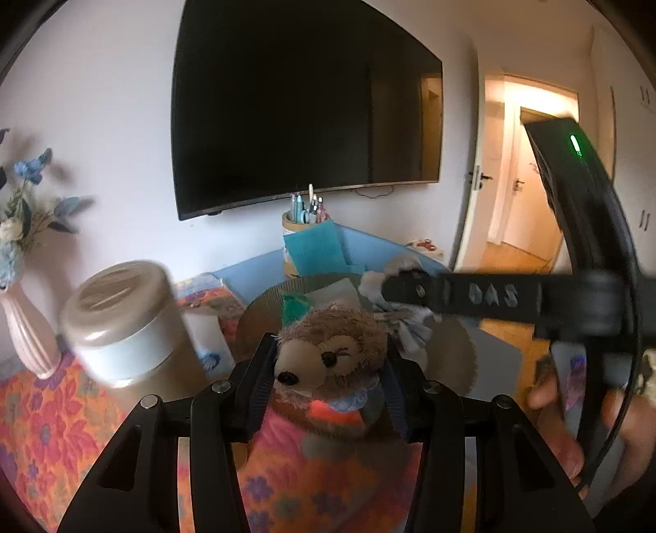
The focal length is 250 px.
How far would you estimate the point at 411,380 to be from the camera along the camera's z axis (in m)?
0.080

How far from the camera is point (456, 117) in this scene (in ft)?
3.400

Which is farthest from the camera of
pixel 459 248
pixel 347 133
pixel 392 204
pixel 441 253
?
pixel 459 248

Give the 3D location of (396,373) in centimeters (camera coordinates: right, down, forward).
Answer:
(2.6, 3.6, 8.4)

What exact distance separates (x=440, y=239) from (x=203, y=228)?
1.389m

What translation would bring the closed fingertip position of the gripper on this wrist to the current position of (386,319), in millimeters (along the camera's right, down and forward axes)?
(73, 18, 159)

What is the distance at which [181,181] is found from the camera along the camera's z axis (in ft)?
1.061

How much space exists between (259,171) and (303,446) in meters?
0.418

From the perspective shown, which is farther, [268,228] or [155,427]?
[268,228]

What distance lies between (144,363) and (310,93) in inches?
20.07

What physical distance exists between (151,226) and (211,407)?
458 millimetres

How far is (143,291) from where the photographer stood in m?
0.090

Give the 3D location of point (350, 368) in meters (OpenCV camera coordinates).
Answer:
(0.010, 0.037, 0.094)

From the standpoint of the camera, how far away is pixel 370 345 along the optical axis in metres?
0.097

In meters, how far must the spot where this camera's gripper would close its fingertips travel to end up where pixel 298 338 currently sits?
0.035

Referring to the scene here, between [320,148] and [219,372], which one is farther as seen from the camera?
[320,148]

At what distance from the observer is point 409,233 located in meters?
1.138

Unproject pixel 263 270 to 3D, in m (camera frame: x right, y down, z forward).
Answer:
(-0.135, -0.008, 0.544)

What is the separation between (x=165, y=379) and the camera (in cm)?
9.9

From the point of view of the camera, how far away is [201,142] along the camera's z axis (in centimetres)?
31.8

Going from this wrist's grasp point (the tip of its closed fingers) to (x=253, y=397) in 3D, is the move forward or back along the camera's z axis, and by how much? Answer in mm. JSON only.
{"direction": "back", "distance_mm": 57}

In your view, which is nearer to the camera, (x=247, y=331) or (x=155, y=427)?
(x=155, y=427)

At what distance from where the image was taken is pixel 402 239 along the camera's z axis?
1.113 m

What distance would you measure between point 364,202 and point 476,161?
1.114 m

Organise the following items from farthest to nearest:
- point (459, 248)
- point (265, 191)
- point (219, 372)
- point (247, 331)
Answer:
point (459, 248), point (265, 191), point (247, 331), point (219, 372)

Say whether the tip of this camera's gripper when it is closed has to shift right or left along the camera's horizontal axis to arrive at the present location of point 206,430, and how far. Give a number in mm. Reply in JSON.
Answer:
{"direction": "left", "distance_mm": 32}

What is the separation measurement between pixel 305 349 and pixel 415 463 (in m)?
0.209
